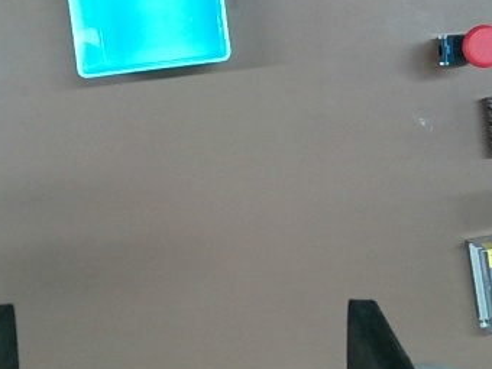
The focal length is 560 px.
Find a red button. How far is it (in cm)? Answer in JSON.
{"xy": [484, 42], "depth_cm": 49.8}
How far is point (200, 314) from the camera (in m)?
0.60
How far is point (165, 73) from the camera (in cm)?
58.9
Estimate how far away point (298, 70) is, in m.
0.58
